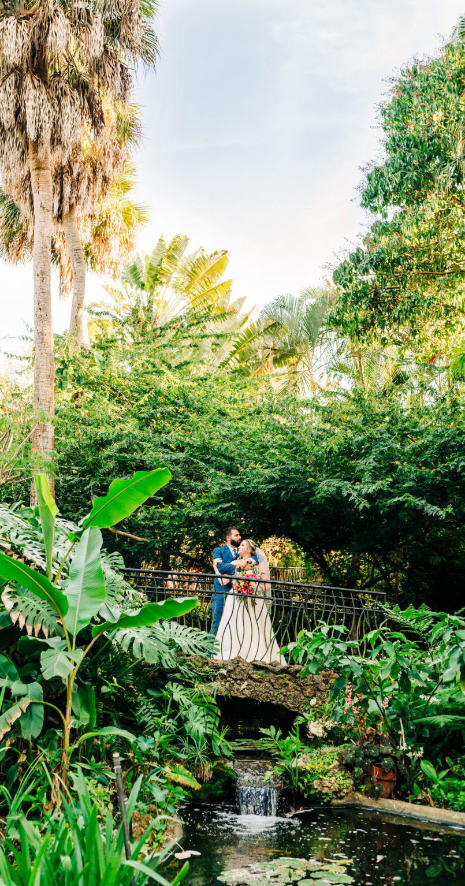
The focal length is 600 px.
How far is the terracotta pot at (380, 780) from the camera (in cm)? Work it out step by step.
Endpoints: (379, 762), (379, 797)
Actual size ≈ 33.7 cm
Size in pixels = 797 − 762 = 35 px
Depth = focal length × actual size ÷ size in pixels = 600 × 33.7 ÷ 35 = 577.7 cm
